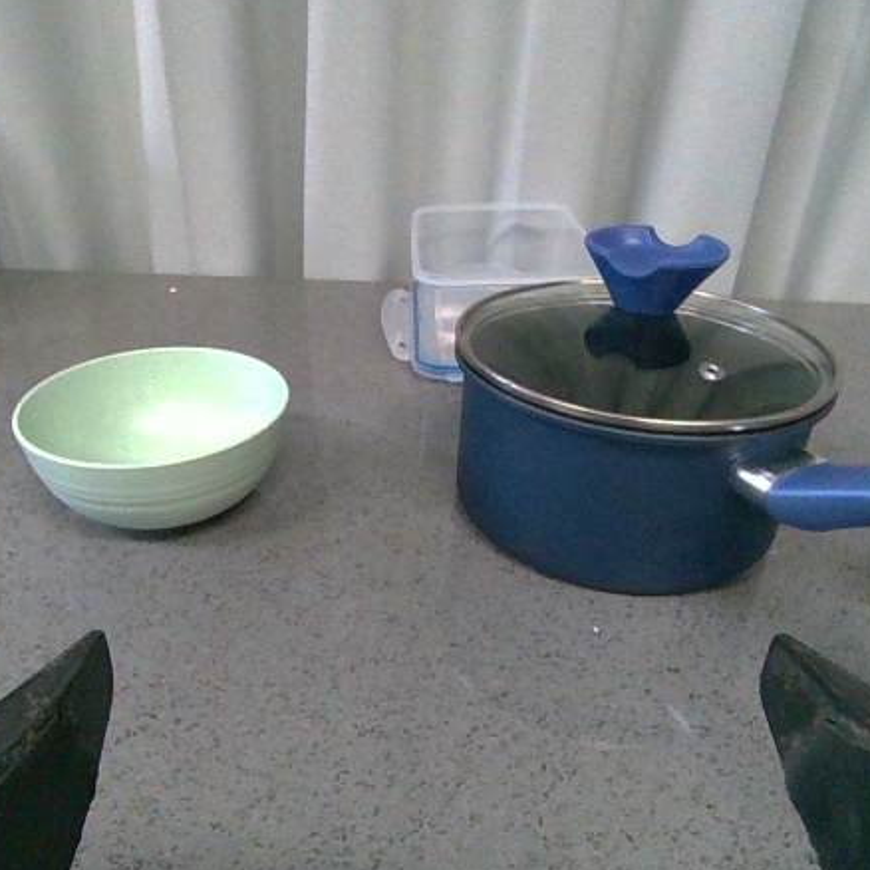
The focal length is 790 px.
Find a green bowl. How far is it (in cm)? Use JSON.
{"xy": [151, 435], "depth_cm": 44.3}
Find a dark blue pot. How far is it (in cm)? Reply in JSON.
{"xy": [638, 455], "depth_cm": 30.5}
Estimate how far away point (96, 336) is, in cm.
62.3
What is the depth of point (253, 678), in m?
0.306
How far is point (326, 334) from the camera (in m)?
0.618
